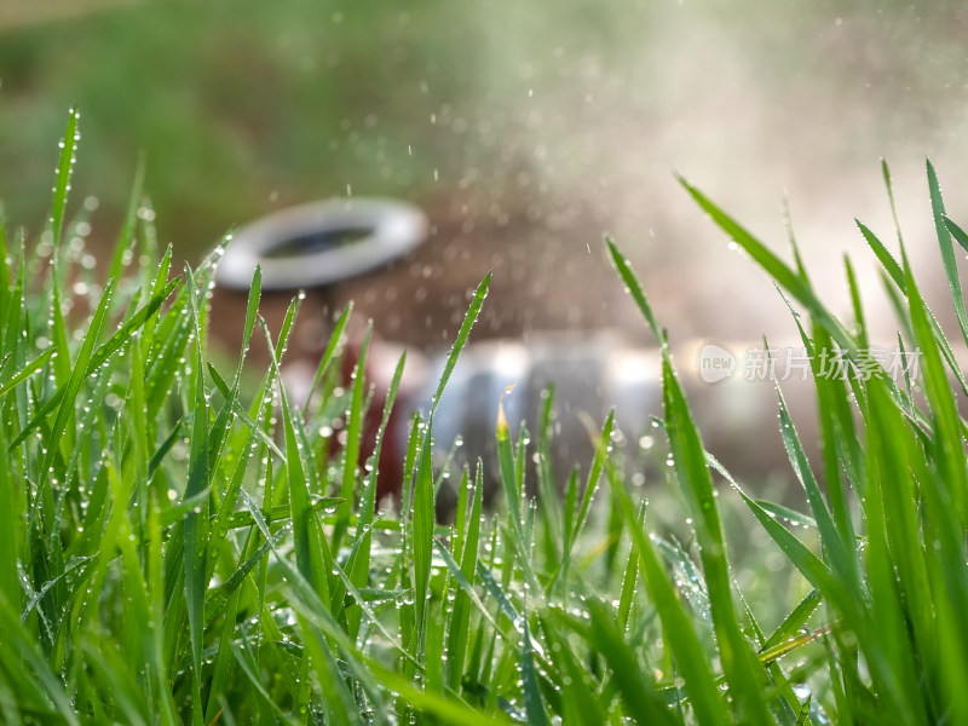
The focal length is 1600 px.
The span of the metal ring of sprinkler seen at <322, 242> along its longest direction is thirteen centimetres.
